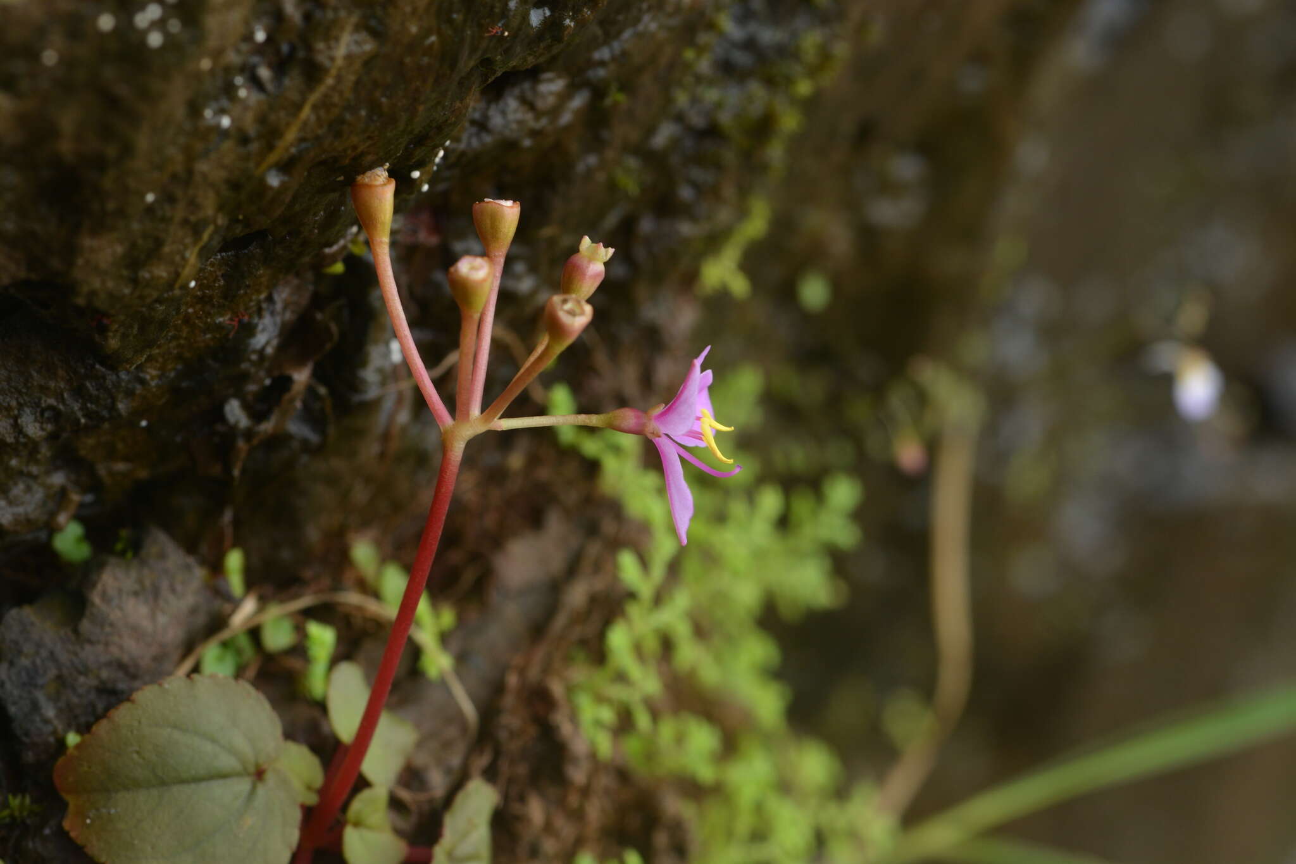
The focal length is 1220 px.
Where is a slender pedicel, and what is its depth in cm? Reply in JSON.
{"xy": [380, 244], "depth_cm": 9.5}
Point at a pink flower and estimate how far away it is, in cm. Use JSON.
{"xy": [687, 434], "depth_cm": 9.8}
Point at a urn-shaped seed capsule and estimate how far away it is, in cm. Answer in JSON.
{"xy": [373, 202], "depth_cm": 9.4}
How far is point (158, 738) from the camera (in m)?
0.10
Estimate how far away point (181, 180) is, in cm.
8.4
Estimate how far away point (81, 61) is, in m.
0.08
